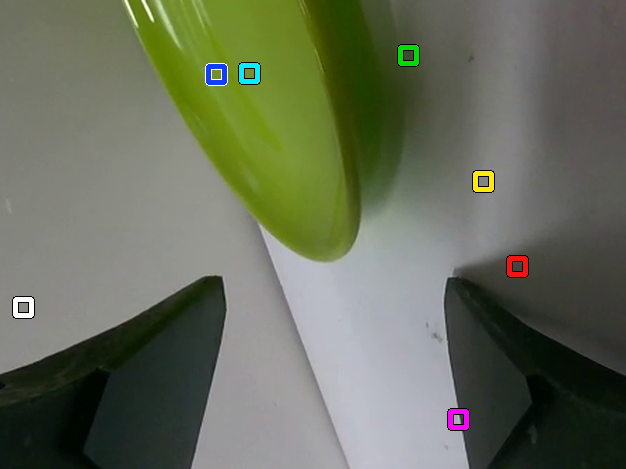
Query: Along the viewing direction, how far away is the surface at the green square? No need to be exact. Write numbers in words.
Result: Eleven centimetres
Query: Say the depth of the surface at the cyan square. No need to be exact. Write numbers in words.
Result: Seventeen centimetres
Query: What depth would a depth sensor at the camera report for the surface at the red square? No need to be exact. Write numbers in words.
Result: Eleven centimetres
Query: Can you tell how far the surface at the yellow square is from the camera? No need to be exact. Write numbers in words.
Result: Eleven centimetres
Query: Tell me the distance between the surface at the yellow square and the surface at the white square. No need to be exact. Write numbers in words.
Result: Twenty-three centimetres
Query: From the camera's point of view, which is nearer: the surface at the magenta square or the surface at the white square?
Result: The surface at the magenta square
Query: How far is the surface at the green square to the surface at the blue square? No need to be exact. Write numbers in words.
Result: Ten centimetres
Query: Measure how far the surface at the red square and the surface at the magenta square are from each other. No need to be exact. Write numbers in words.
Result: Ten centimetres
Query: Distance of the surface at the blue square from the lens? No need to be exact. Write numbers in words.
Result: Nineteen centimetres
